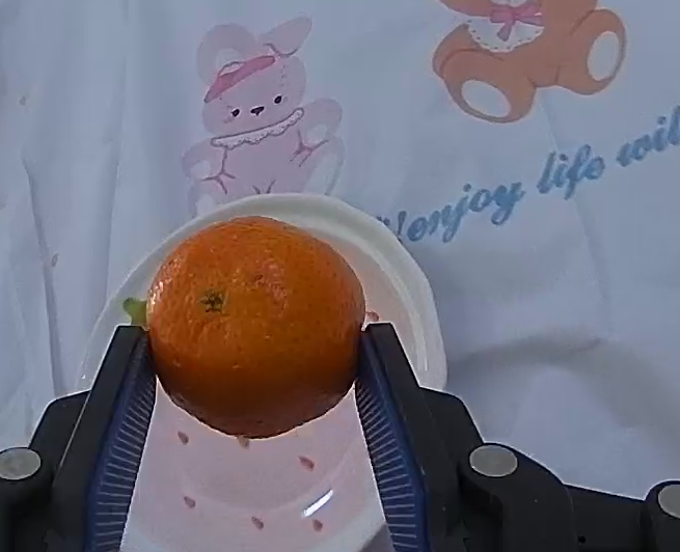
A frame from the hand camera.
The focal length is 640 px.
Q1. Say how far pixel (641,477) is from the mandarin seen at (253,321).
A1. Around 17.9 cm.

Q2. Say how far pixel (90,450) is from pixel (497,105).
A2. Around 26.9 cm.

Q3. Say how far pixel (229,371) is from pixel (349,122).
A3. Around 25.7 cm.

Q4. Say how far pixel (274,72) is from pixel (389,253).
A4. Around 16.5 cm.

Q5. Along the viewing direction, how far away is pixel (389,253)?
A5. Around 28.4 cm.

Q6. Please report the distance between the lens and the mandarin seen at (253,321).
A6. Around 10.6 cm.

